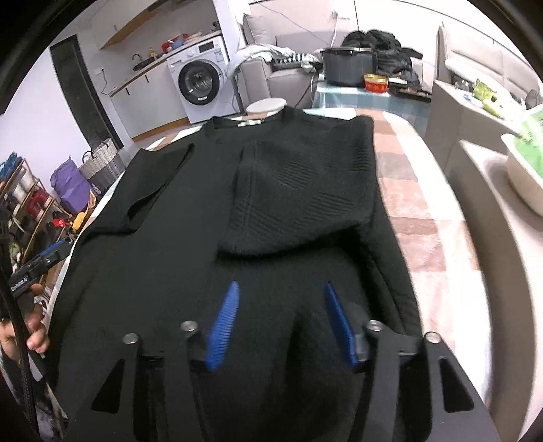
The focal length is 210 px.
What's the range from the camera to point x=130, y=129? Measure in inches. Round it. Write numbers in words.
Eighty-eight inches.
Point x=288, y=257 and point x=130, y=151: which of them is farther from the lens?
Point x=130, y=151.
From where the camera stands, is point x=413, y=332 or point x=337, y=180 closer?
Point x=413, y=332.
